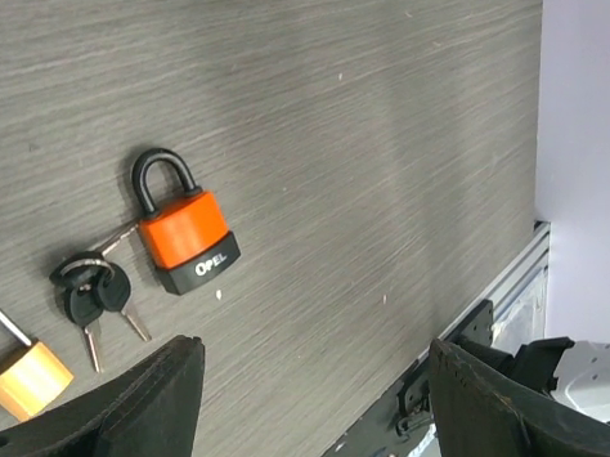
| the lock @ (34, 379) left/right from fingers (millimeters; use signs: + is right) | -128 |
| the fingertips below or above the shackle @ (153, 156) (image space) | below |
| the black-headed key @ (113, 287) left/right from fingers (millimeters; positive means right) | -101 |
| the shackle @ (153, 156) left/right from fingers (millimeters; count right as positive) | -82 |
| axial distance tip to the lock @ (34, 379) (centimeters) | 3.0 |
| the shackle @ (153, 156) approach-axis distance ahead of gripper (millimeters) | 127 |
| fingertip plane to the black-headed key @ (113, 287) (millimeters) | 76 |
